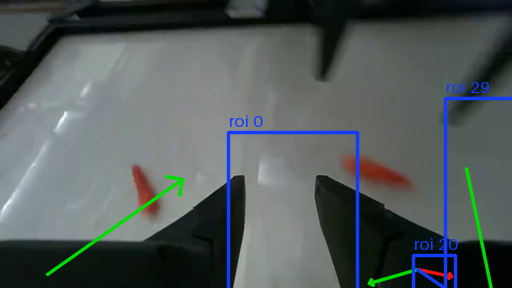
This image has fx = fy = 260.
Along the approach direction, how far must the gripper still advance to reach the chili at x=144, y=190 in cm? 10.9 cm.
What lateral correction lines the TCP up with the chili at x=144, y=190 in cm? Roughly 11.3 cm left for the chili at x=144, y=190.
